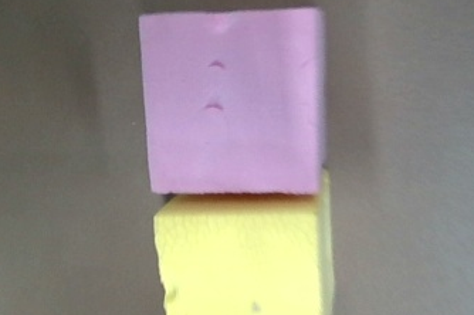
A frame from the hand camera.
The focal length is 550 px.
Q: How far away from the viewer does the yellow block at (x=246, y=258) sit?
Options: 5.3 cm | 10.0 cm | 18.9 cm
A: 18.9 cm
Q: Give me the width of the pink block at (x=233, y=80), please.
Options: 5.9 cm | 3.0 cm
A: 5.9 cm
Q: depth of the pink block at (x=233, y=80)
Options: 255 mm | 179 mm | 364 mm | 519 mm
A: 179 mm
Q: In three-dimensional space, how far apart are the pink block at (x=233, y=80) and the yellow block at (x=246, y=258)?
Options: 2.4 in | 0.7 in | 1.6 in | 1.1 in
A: 2.4 in
